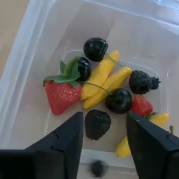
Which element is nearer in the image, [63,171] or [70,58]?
[63,171]

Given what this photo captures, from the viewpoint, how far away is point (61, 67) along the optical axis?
139 millimetres

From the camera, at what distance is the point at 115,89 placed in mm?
153

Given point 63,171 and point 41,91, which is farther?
point 41,91

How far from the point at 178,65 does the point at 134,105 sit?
3.48 inches

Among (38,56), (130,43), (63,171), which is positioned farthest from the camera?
(130,43)

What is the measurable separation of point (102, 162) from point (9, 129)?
0.084 meters

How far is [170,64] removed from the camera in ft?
0.633

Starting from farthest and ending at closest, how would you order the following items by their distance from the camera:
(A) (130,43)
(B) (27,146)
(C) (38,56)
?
(A) (130,43)
(C) (38,56)
(B) (27,146)

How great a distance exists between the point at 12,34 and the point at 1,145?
108 mm

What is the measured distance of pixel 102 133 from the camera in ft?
0.448

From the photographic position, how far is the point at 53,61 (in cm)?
16.1

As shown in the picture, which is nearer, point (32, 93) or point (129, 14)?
point (32, 93)

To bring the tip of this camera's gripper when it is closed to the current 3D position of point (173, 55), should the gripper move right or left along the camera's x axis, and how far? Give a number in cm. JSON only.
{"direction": "right", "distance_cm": 9.5}

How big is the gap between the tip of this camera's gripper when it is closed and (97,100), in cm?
3.7

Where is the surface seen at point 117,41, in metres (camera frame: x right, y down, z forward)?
(0.032, -0.056, 0.187)

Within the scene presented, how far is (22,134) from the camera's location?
13.3cm

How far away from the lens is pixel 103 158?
0.142 metres

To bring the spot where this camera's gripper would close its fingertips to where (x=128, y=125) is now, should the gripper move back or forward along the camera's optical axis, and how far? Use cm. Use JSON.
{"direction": "back", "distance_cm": 2.0}

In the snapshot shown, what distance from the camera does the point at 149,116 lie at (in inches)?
6.10

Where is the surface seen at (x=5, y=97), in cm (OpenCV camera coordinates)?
(-7.5, 0.7, 14.0)

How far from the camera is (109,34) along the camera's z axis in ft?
0.617

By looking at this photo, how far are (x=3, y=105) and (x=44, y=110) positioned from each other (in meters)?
0.035

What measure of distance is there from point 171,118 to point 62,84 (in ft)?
0.395

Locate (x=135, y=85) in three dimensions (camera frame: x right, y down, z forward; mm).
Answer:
(44, -4, 156)

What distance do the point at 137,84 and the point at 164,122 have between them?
0.045 m

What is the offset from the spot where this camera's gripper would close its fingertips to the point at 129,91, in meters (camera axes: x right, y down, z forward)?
(0.033, -0.018, 0.053)
